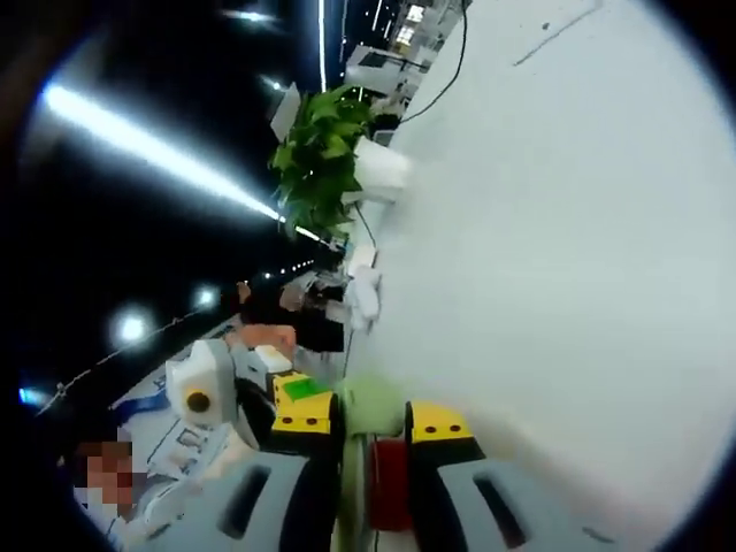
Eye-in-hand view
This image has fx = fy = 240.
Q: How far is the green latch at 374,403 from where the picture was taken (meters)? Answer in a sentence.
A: The depth is 0.106 meters.
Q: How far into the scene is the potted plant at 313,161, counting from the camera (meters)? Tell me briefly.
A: 0.424 meters, roughly.
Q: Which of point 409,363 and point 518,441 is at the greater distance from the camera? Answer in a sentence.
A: Point 409,363 is further away.
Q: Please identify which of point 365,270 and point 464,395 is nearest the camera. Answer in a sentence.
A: Point 464,395 is closest.
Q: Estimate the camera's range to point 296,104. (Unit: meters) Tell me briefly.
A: Estimated at 3.187 meters.
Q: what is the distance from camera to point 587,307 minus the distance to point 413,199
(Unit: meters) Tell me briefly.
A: Close to -0.348 meters.
